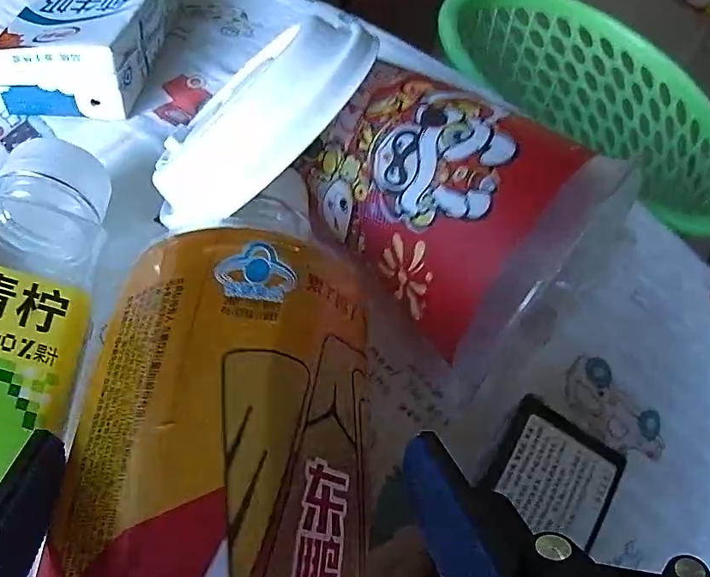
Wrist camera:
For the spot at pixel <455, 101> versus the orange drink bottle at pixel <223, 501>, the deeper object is the spot at pixel <455, 101>.
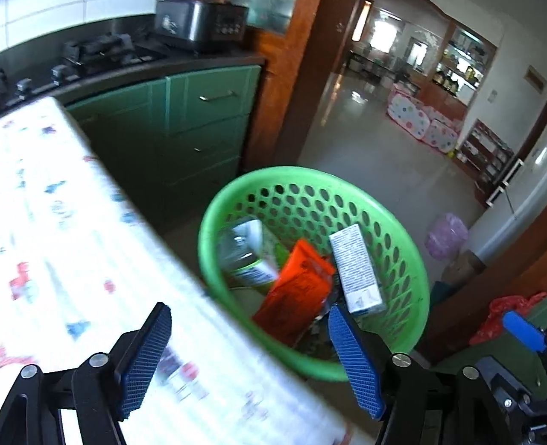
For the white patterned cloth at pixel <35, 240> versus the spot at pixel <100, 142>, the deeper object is the spot at pixel <100, 142>.
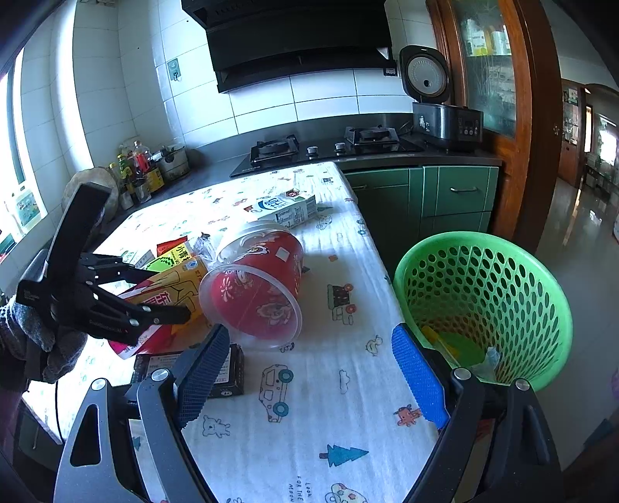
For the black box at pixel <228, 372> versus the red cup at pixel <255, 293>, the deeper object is the red cup.
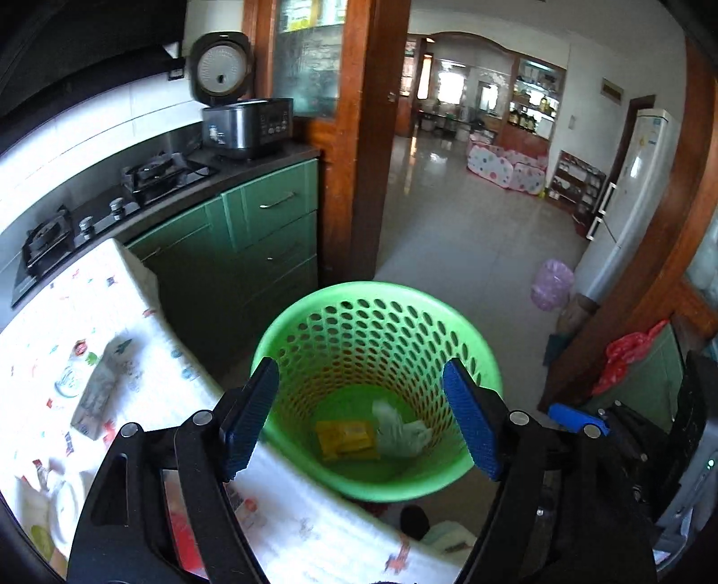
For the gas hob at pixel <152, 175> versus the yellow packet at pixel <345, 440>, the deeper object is the gas hob.
